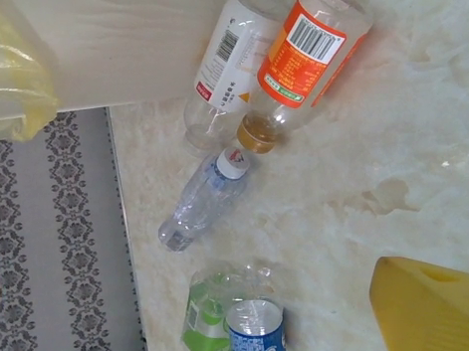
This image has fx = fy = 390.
1. Along the line the hand is pointing, how far ahead of the fingertips does the bright-labelled bottle at x=248, y=25 lie? Answer in inches.
10.8 in.
2. how much to nudge the hand left or right for the bright-labelled bottle at x=248, y=25
Answer in inches.
Right by 2.3 in.
3. What is the up/down distance the TCP must travel in the tool frame to align with the bright-labelled bottle at x=248, y=25? Answer in inches.
Up by 0.3 in.
